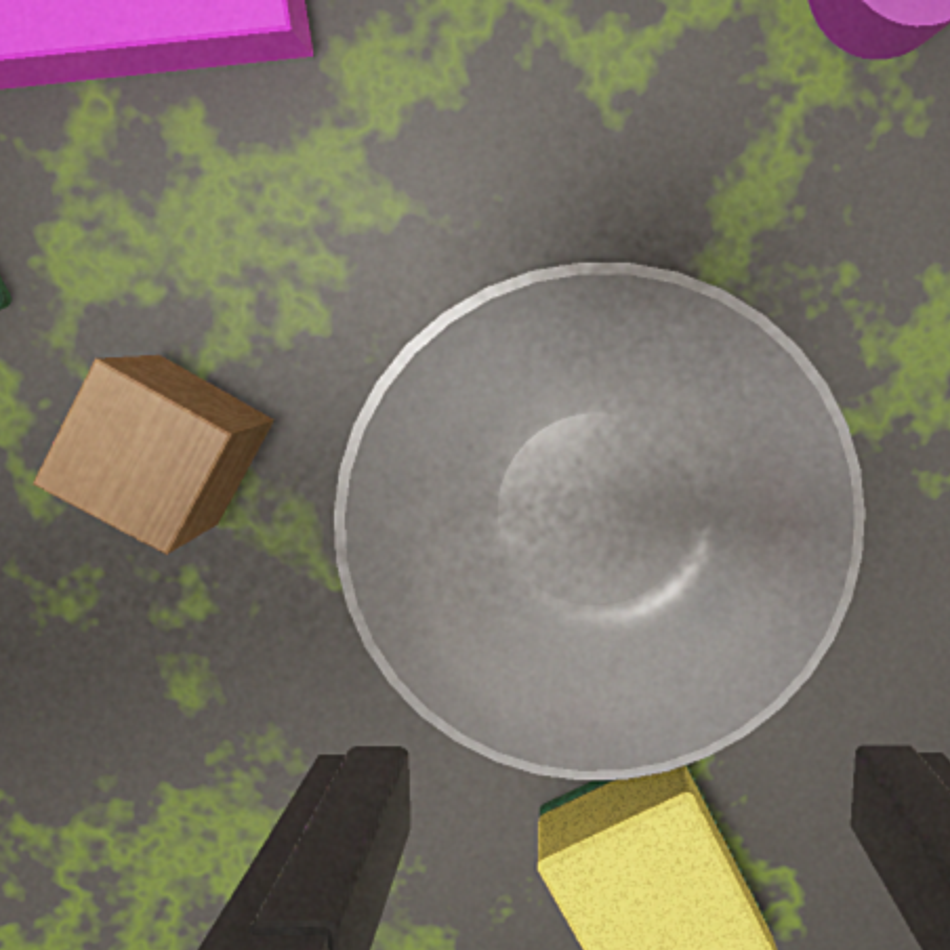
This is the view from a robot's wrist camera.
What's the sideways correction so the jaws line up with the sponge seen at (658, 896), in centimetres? 1.8 cm to the right
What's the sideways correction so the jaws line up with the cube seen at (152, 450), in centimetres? 12.6 cm to the left
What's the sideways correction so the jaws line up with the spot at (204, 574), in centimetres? 13.2 cm to the left
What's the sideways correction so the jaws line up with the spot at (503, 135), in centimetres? 3.0 cm to the left
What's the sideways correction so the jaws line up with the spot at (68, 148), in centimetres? 16.1 cm to the left
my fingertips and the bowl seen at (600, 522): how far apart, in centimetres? About 15.3 cm
